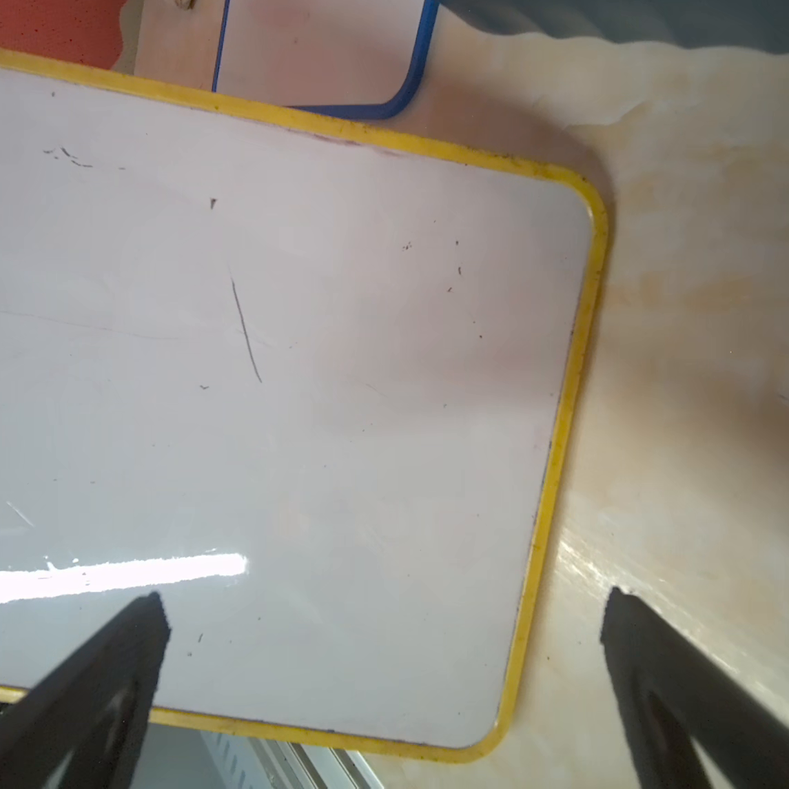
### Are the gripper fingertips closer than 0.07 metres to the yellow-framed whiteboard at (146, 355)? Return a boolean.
False

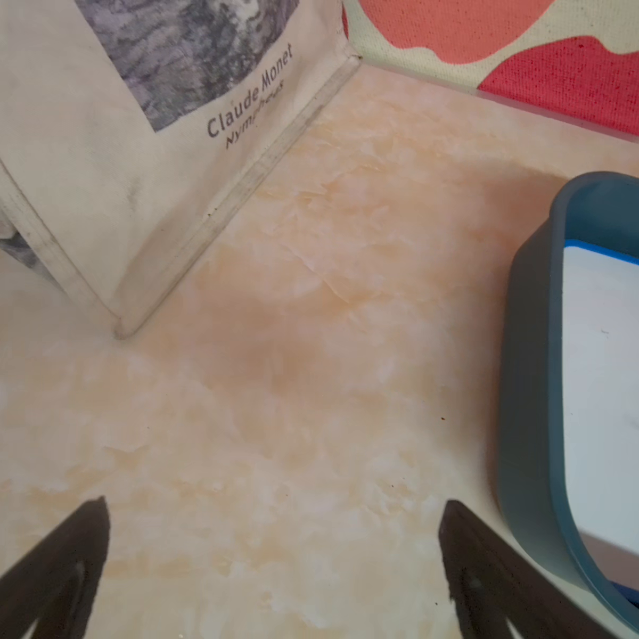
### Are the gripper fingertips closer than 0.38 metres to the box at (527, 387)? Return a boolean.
True

